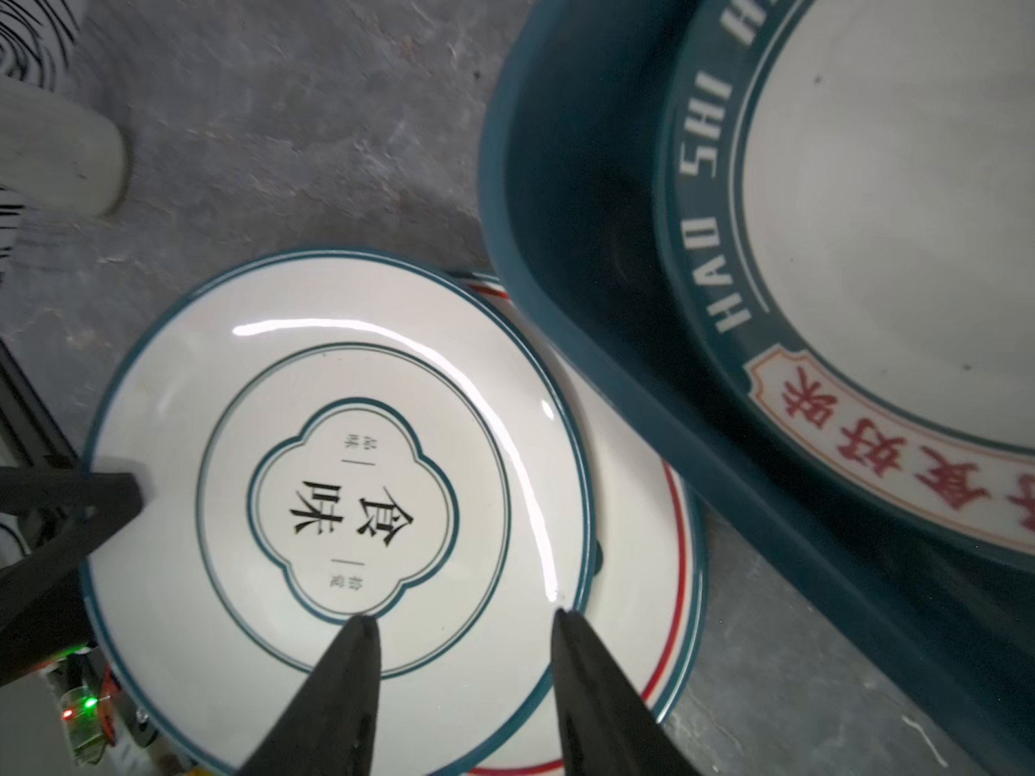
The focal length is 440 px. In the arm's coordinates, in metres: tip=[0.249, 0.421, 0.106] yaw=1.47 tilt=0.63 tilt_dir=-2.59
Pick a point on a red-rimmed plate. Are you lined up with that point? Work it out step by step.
Red-rimmed plate: at (649, 571)
Spot straight below the gripper: (534, 537)
Gap right in the image ≈ 0.038 m
Gap up in the image ≈ -0.007 m
Image right, in the arm's axes = (cos(yaw), sin(yaw)) = (cos(1.47), sin(1.47)) = (0.101, 0.995)
Image up, in the arm's axes = (-sin(yaw), cos(yaw)) = (-0.995, 0.101)
Move = gap right × image right + gap up × image up = 0.038 × (0.101, 0.995) + (-0.007) × (-0.995, 0.101) = (0.011, 0.037) m
New position = tip + move = (0.249, 0.421) + (0.011, 0.037) = (0.260, 0.458) m
Distance to move = √(0.011² + 0.037²) = 0.039 m
Lined up (within 0.02 m)? 0.039 ≥ 0.02, so no
